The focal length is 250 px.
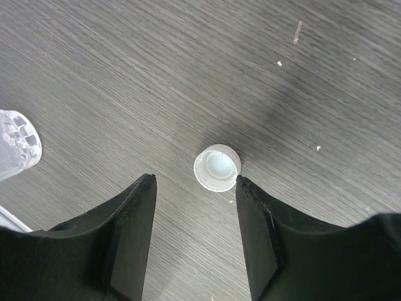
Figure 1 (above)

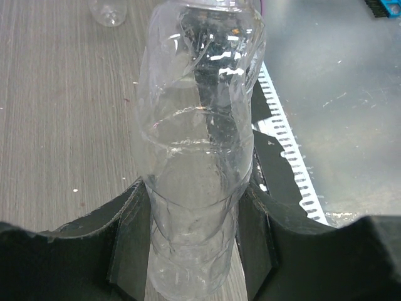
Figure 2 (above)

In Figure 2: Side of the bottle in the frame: left.
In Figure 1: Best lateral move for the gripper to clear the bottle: right.
